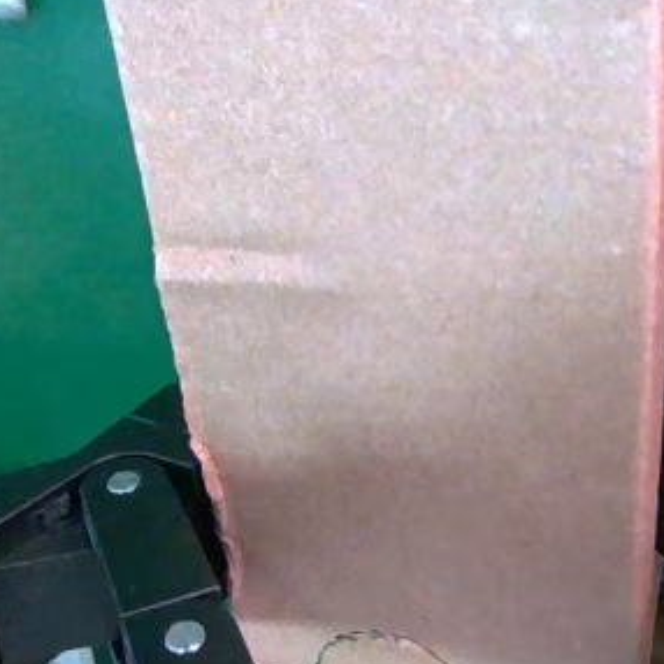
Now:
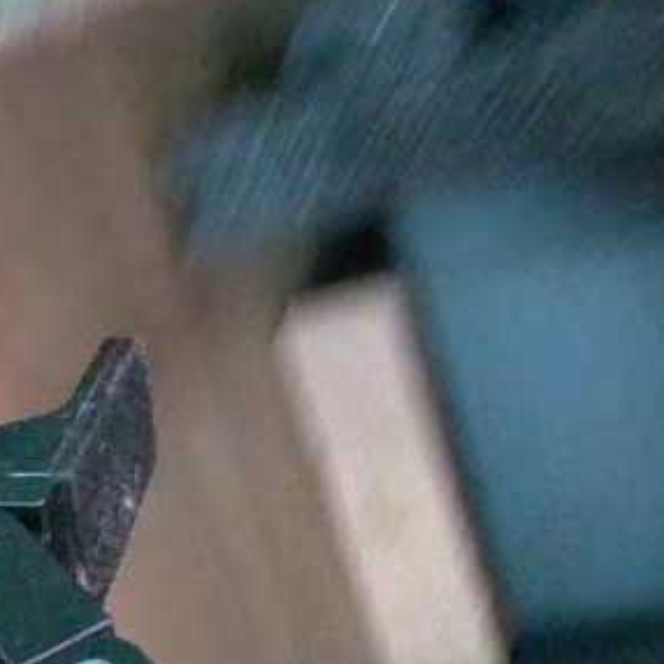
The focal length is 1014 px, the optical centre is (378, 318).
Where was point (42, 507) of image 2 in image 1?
on the gripper
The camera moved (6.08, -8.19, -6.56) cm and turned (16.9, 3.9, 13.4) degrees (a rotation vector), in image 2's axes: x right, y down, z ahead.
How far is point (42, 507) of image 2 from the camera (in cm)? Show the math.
Same point in image 1: it moves with the camera, so can't triangulate
Depth by eye: about 11.6 cm
